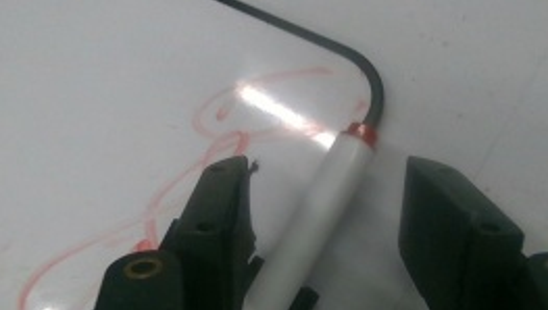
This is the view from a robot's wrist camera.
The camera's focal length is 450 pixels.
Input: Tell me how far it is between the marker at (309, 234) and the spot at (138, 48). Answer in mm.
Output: approx 90 mm
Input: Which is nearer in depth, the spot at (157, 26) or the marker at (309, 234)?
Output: Looks like the marker at (309, 234).
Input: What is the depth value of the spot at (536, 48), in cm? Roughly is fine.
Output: 13 cm or so.
